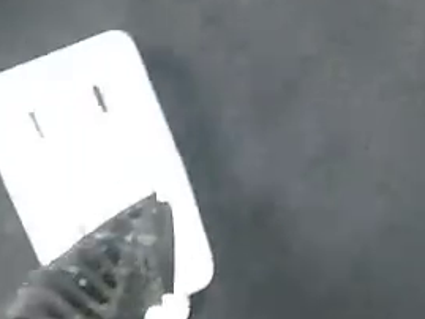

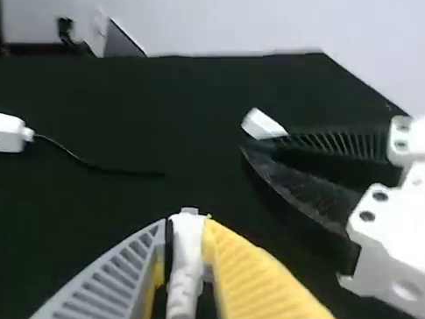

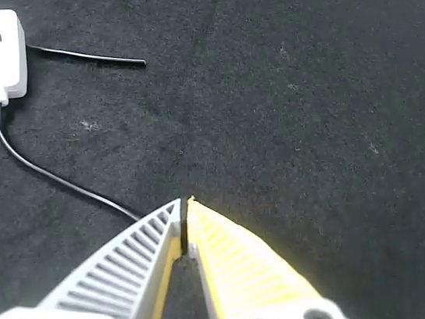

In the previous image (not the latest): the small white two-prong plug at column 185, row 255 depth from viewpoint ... 126 mm
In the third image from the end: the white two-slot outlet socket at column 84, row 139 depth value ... 149 mm
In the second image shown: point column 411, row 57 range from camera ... 699 mm
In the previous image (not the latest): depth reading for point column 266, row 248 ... 361 mm
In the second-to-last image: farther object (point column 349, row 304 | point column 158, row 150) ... point column 158, row 150
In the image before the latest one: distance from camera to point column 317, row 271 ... 359 mm
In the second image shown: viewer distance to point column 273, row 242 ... 369 mm
